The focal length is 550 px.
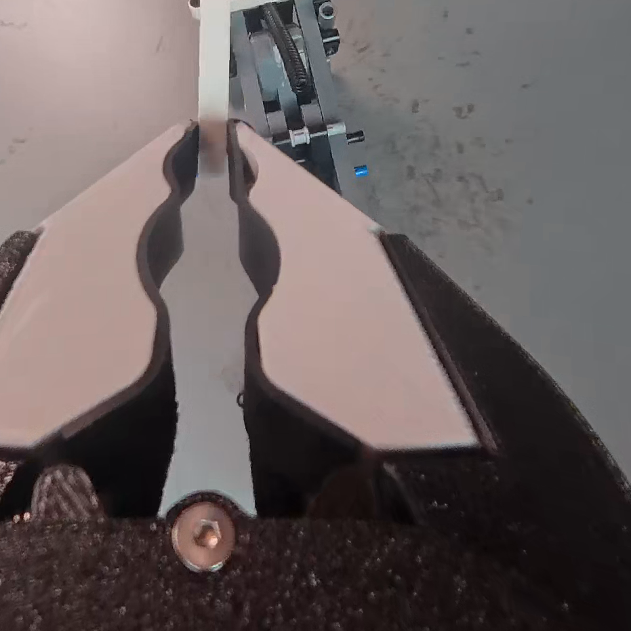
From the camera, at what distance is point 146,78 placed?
0.906 feet

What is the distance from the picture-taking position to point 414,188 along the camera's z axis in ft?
0.920

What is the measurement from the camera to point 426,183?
0.281 meters

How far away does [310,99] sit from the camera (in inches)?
9.36

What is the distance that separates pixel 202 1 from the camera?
11.9 cm

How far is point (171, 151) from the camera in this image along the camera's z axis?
111mm

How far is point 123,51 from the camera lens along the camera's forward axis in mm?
276

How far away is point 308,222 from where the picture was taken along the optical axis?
0.099m

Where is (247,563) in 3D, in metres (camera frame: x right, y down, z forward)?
(-0.007, 0.022, 0.057)

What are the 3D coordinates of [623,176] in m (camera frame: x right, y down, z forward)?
(0.145, -0.071, 0.285)

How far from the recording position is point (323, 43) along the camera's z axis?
0.231 meters

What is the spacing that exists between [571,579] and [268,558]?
0.029 metres

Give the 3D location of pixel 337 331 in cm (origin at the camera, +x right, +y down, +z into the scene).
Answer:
(0.2, 0.1, 8.3)
